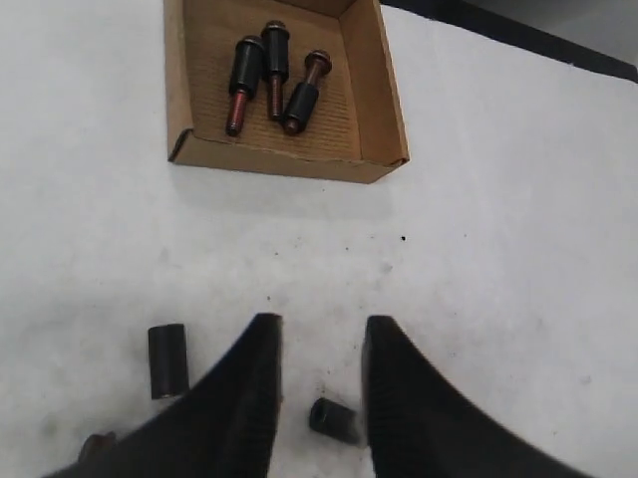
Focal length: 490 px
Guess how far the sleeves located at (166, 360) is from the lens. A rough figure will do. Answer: 9 inches
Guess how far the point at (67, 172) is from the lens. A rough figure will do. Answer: 10 inches
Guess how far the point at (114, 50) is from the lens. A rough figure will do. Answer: 12 inches
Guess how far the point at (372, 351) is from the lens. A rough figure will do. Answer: 4 inches
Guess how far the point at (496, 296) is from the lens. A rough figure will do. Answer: 15 inches
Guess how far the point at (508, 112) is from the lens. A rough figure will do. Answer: 19 inches
